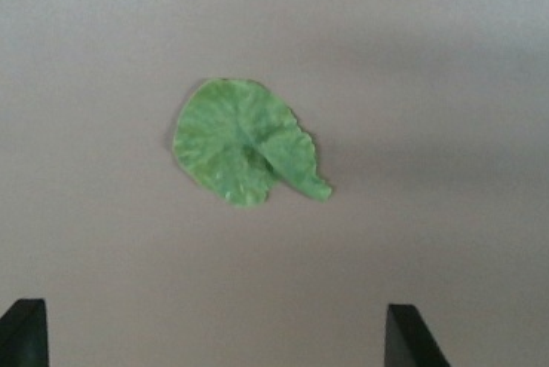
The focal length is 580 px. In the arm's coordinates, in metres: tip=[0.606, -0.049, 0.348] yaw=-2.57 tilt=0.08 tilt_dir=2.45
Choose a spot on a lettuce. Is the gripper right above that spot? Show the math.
Lettuce: at (247, 143)
Where the gripper would land: (233, 123)
Gap right in the image ≈ 0.012 m
Gap up in the image ≈ -0.018 m
Image right, in the arm's axes = (cos(yaw), sin(yaw)) = (cos(-2.57), sin(-2.57)) = (-0.841, -0.541)
Image up, in the arm's axes = (-sin(yaw), cos(yaw)) = (0.541, -0.841)
Move = gap right · image right + gap up · image up = 0.012 · (-0.841, -0.541) + (-0.018) · (0.541, -0.841) = (-0.020, 0.009) m
New position = tip + move = (0.606, -0.049) + (-0.020, 0.009) = (0.586, -0.040) m
Distance to move = √((-0.020)² + 0.009²) = 0.022 m
Lined up (within 0.02 m)? 0.022 ≥ 0.02, so no
